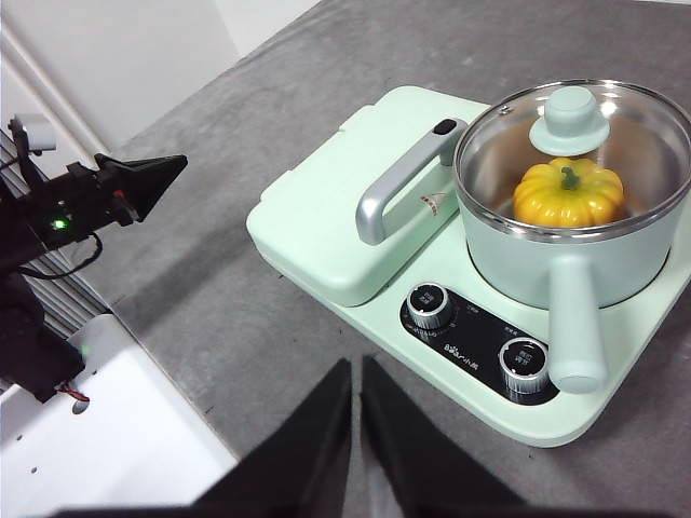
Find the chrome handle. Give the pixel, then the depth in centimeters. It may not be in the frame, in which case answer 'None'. (400, 183), 40.5 cm
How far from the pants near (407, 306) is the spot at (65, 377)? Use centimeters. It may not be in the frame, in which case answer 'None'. None
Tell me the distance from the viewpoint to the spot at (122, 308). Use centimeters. 58.2
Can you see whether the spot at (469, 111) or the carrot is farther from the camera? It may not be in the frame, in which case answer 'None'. None
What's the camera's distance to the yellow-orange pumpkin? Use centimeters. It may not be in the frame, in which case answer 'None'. 36.8
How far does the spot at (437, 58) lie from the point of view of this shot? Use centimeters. 73.4
